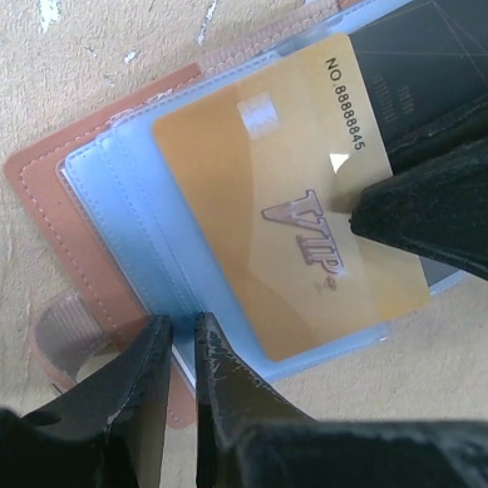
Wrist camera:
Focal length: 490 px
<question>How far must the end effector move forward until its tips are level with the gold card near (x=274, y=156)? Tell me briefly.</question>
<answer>0.9 inches forward.</answer>
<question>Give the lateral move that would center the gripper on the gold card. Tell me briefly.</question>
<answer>It comes to 1.0 inches right.</answer>
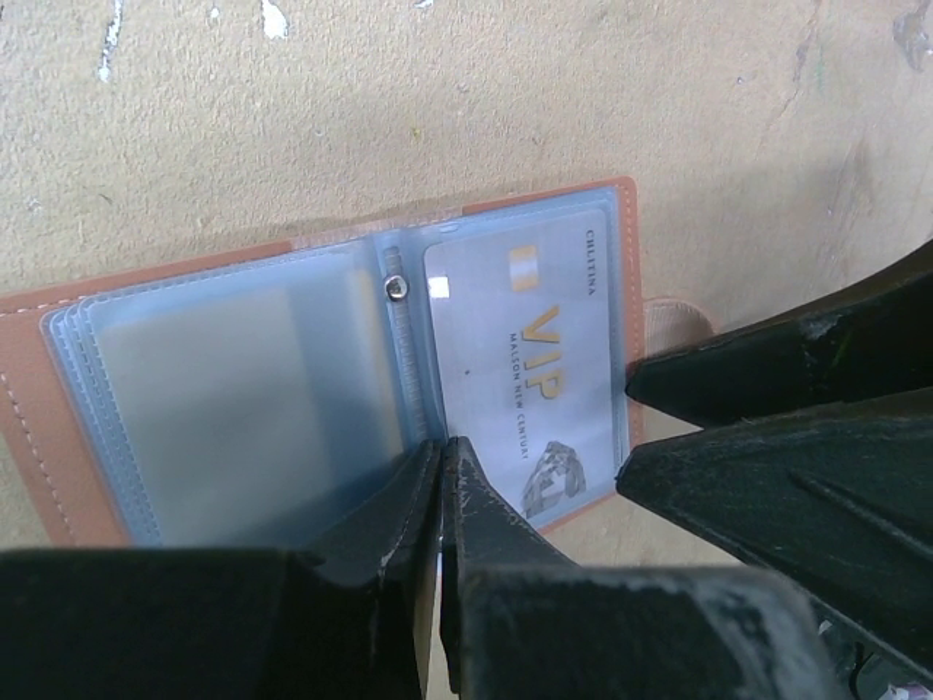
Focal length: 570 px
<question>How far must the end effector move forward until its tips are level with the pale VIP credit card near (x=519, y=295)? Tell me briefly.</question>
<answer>1.2 inches forward.</answer>
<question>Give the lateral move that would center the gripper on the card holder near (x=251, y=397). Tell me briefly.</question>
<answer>It comes to 1.5 inches left.</answer>
